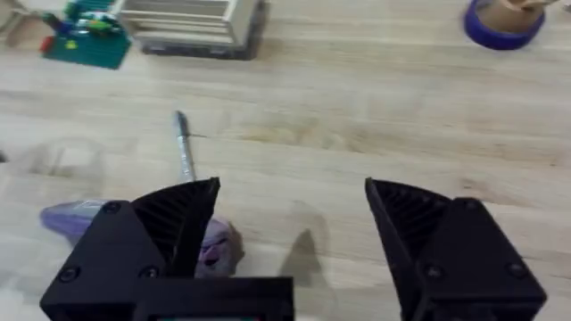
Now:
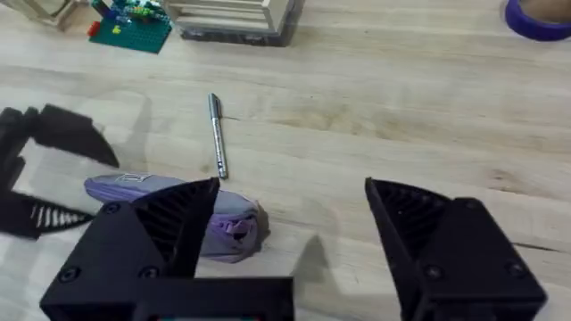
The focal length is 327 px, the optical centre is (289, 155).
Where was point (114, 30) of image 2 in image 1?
[69, 45]
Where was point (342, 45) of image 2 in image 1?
[308, 58]
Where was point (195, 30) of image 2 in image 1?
[156, 45]
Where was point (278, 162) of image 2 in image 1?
[249, 180]
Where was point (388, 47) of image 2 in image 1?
[354, 59]
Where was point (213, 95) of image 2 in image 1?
[178, 112]
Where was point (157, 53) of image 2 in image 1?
[116, 68]
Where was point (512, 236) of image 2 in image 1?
hidden
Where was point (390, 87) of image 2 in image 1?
[358, 99]
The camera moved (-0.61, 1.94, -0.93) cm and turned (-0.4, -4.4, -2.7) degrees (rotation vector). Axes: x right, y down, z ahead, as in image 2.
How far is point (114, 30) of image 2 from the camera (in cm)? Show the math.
In image 1: (69, 45)
Lens distortion: small
Without the rotation = (69, 45) rotated by (0.4, 4.4, 2.7) degrees = (108, 38)
Parallax in y = 38 − 30 = 8 px, too small to triangulate
Depth by eye ≈ 61.6 cm
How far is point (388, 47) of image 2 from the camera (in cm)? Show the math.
In image 1: (354, 59)
Lens distortion: small
Without the rotation = (354, 59) rotated by (0.4, 4.4, 2.7) degrees = (385, 58)
Parallax in y = 58 − 47 = 11 px
Pixels from centre = 58 − 155 = -97 px
Depth = (focal length × move down − pixels from centre × move ahead) ÷ parallax = (327 × 1.94 − (-97) × (-0.93)) ÷ 11 = (634.38 − 90.21) ÷ 11 = 544.17 ÷ 11 = 49.5 cm
